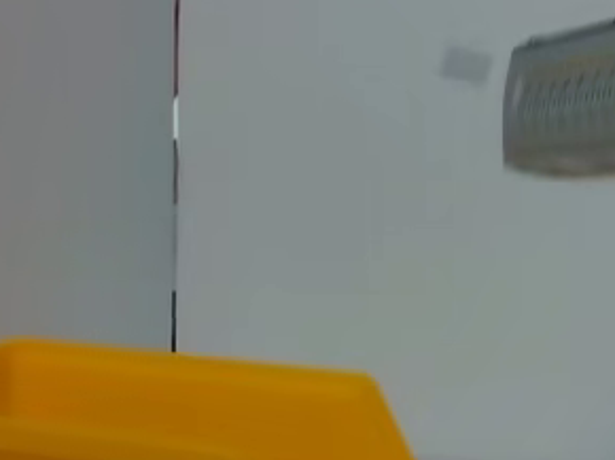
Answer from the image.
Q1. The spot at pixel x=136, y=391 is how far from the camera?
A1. Its depth is about 57.7 cm.

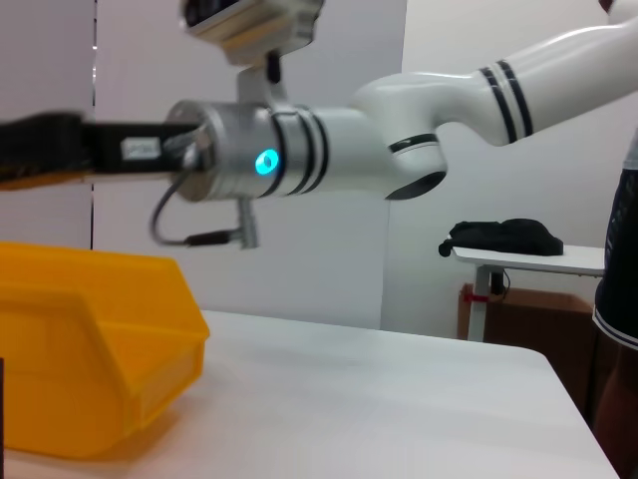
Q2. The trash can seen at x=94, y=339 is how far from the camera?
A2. Its depth is about 38.6 cm.

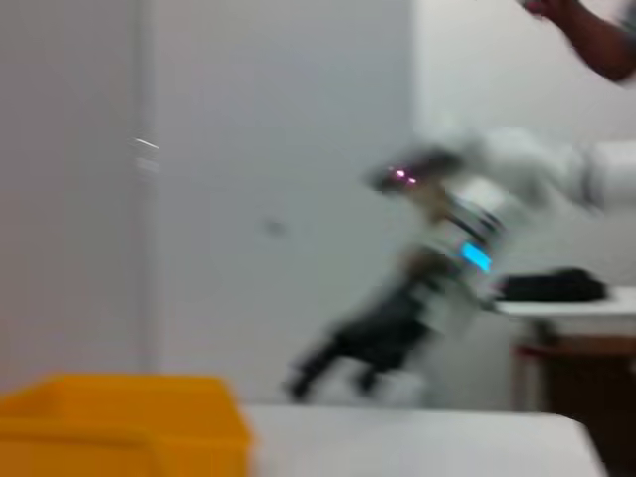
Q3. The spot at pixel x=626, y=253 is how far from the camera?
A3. Its depth is about 260.8 cm.

